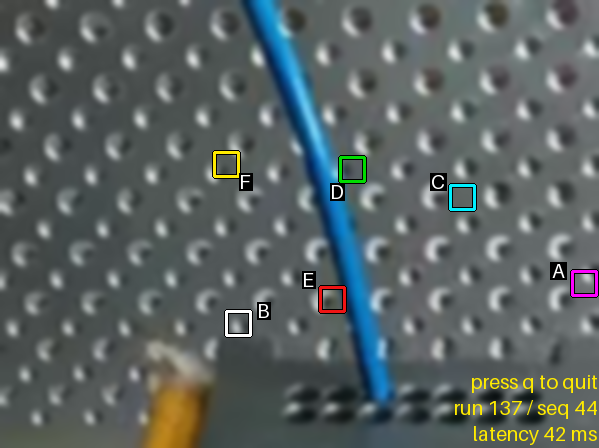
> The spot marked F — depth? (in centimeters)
39.6 cm
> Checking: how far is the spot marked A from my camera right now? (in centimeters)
39.7 cm
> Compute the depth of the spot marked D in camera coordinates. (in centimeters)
38.9 cm
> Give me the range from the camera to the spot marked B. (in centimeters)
42.9 cm
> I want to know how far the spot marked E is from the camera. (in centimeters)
42.0 cm
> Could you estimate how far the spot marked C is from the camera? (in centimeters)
38.8 cm
